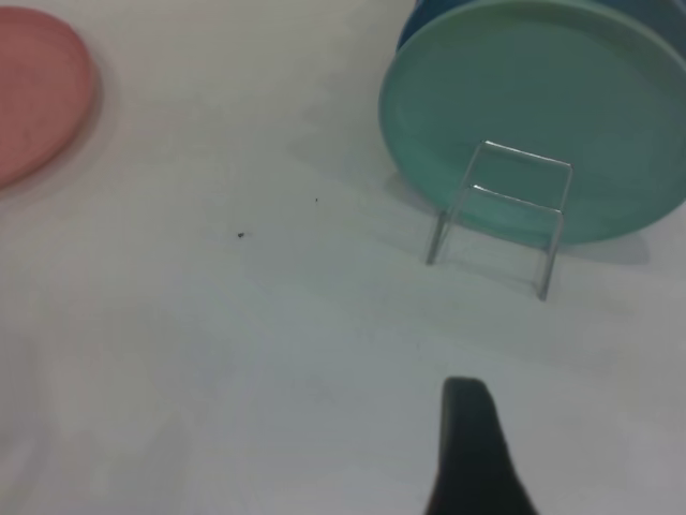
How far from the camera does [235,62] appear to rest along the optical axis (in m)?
0.594

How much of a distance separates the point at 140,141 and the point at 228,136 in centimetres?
7.4

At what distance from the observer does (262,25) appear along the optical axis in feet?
2.018

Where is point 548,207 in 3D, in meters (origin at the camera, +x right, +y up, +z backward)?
(0.152, 0.040, -0.473)

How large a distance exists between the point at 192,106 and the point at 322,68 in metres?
0.120

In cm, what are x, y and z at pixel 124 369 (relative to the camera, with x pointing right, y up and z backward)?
(-14.8, -7.5, -45.8)

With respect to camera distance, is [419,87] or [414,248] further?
[414,248]

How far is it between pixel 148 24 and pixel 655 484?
0.565 meters

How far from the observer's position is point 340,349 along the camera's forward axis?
46.0 cm

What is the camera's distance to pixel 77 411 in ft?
1.462

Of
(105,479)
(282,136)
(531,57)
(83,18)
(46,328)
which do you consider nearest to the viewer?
(531,57)

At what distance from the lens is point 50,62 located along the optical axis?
0.587 metres

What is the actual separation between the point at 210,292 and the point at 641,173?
0.308 m

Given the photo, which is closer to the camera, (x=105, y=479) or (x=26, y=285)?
(x=105, y=479)

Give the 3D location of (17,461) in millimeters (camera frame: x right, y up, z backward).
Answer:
(-209, -130, -431)

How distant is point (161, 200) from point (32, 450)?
0.205 metres

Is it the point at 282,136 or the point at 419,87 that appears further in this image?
the point at 282,136

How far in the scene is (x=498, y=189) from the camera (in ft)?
1.581

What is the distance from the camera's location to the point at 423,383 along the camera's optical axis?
1.466ft

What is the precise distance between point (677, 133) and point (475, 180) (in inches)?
5.40

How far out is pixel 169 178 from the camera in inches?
21.10

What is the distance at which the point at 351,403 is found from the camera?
442 millimetres

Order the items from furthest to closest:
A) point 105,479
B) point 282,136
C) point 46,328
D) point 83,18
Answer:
point 83,18 > point 282,136 > point 46,328 > point 105,479
